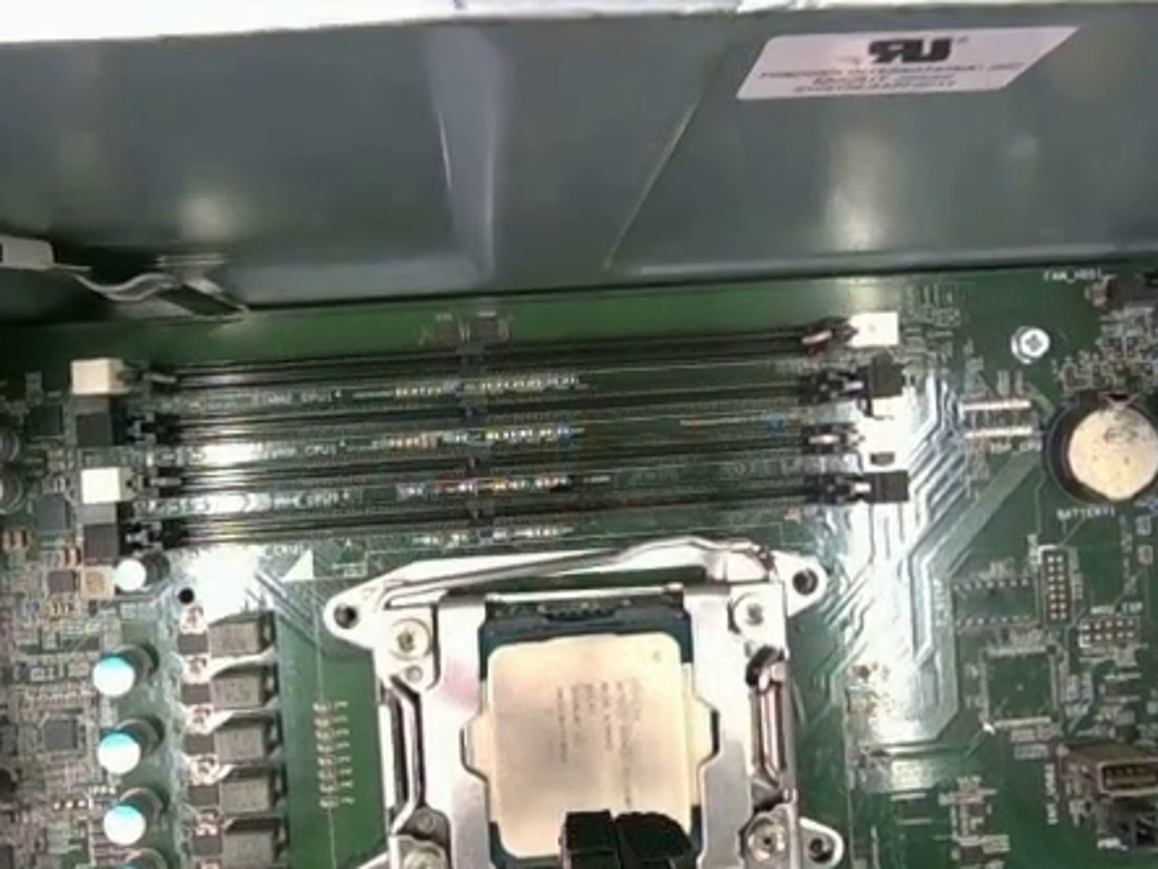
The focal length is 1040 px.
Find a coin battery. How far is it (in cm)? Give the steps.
Pixel: (1104, 450)
Opposite edges: (1103, 395), (1103, 502)
Size in the image = 502 - 395 = 107 px
Actual size ~ 2.2 cm
Depth = focal length * actual size / size in the image = 1040 * 2.2 / 107 = 21.4 cm
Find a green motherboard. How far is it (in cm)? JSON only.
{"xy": [976, 690], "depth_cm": 21.7}
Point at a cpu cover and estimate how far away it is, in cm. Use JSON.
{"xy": [595, 726], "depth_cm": 20.4}
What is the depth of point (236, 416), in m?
0.206
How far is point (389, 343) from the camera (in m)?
0.209
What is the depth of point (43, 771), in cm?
20.6
